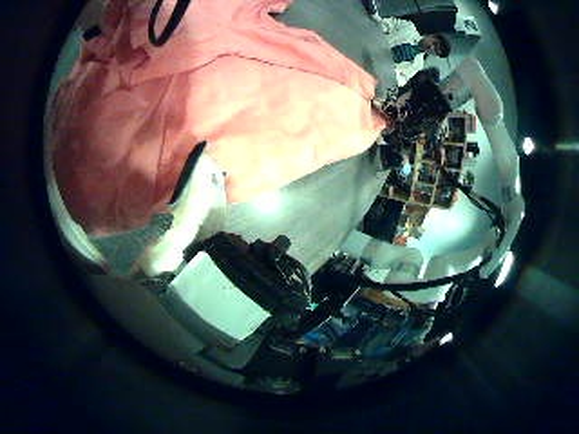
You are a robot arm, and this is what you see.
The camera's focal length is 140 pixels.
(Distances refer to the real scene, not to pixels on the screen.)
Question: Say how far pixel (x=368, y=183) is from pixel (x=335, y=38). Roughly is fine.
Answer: About 368 mm apart.

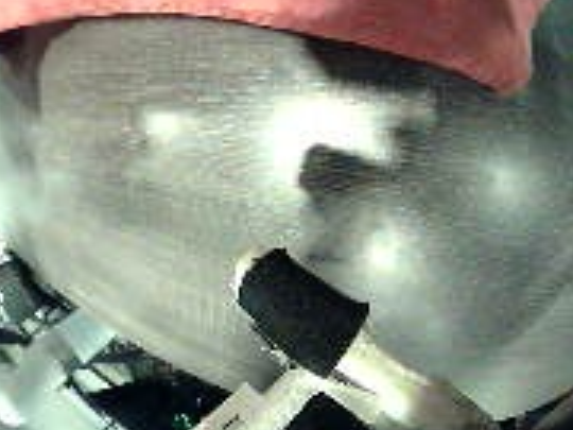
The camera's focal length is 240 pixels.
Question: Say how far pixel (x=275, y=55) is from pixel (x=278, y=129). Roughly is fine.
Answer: About 34 mm apart.

